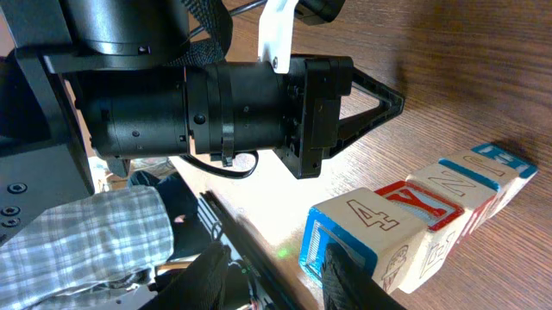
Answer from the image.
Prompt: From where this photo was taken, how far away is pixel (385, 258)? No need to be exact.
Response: 8 cm

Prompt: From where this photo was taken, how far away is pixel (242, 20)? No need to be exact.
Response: 37 cm

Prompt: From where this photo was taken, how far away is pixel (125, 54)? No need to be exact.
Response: 12 cm

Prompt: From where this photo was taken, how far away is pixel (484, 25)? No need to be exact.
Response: 17 cm

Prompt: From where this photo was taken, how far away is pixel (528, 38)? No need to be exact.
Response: 16 cm

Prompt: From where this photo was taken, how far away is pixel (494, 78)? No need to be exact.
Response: 17 cm

